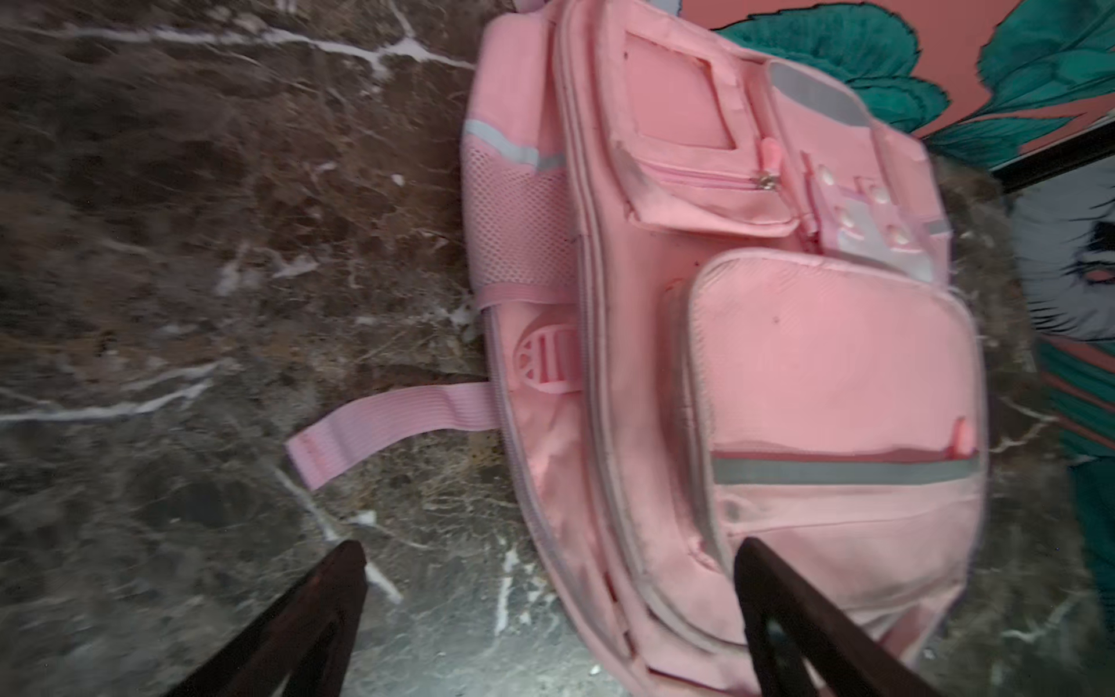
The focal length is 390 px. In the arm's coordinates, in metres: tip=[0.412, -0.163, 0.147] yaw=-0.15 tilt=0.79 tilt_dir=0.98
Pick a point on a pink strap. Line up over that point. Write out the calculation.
Pink strap: pixel (373, 422)
Spot straight below the gripper: (447, 494)
Offset right in the picture ~ -0.039 m
Offset up in the picture ~ 0.035 m
Picture right, in the arm's axes = (cos(yaw), sin(yaw)) = (cos(-0.15), sin(-0.15)) = (0.989, -0.149)
Picture up, in the arm's axes = (-sin(yaw), cos(yaw)) = (0.149, 0.989)
Move = offset right * picture right + offset up * picture up = -0.039 * (0.989, -0.149) + 0.035 * (0.149, 0.989) = (-0.033, 0.040) m
Goal = tip + move = (0.412, -0.163) + (-0.033, 0.040) = (0.379, -0.123) m
Distance to move = sqrt((-0.033)**2 + 0.040**2) = 0.052 m
Lined up already (within 0.02 m)? 0.052 >= 0.02, so no
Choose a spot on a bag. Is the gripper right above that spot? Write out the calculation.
Bag: pixel (737, 383)
Spot straight below the gripper: (447, 494)
Offset right in the picture ~ 0.103 m
Offset up in the picture ~ 0.048 m
Picture right, in the arm's axes = (cos(yaw), sin(yaw)) = (cos(-0.15), sin(-0.15)) = (0.989, -0.149)
Picture up, in the arm's axes = (-sin(yaw), cos(yaw)) = (0.149, 0.989)
Move = offset right * picture right + offset up * picture up = 0.103 * (0.989, -0.149) + 0.048 * (0.149, 0.989) = (0.109, 0.032) m
Goal = tip + move = (0.412, -0.163) + (0.109, 0.032) = (0.521, -0.131) m
Distance to move = sqrt(0.109**2 + 0.032**2) = 0.114 m
Lined up (within 0.02 m)? 0.114 >= 0.02, so no
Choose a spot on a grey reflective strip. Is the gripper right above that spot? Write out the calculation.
Grey reflective strip: pixel (517, 153)
Spot straight below the gripper: (447, 494)
Offset right in the picture ~ 0.024 m
Offset up in the picture ~ 0.177 m
Picture right, in the arm's axes = (cos(yaw), sin(yaw)) = (cos(-0.15), sin(-0.15)) = (0.989, -0.149)
Picture up, in the arm's axes = (-sin(yaw), cos(yaw)) = (0.149, 0.989)
Move = offset right * picture right + offset up * picture up = 0.024 * (0.989, -0.149) + 0.177 * (0.149, 0.989) = (0.050, 0.171) m
Goal = tip + move = (0.412, -0.163) + (0.050, 0.171) = (0.462, 0.008) m
Distance to move = sqrt(0.050**2 + 0.171**2) = 0.178 m
Lined up (within 0.02 m)? 0.178 >= 0.02, so no
